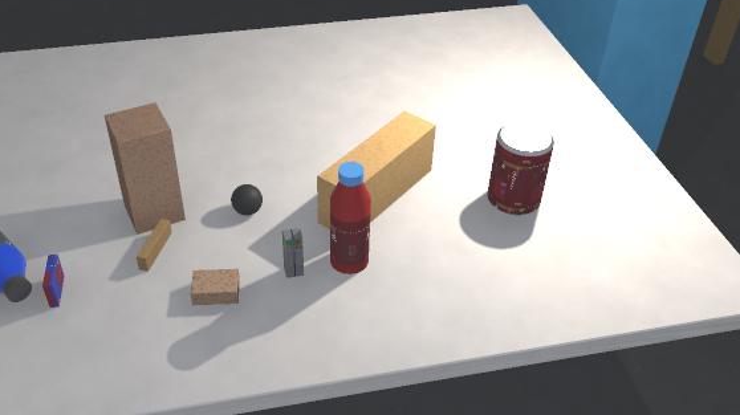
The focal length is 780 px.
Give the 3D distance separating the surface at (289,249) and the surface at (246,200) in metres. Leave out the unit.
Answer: 0.13
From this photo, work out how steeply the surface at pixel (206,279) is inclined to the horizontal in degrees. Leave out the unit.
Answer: 0
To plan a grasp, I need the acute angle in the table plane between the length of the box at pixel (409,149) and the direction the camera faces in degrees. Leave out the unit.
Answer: 36
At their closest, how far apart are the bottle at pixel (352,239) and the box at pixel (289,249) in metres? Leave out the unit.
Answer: 0.04
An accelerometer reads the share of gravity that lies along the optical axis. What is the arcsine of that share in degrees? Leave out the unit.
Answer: 41
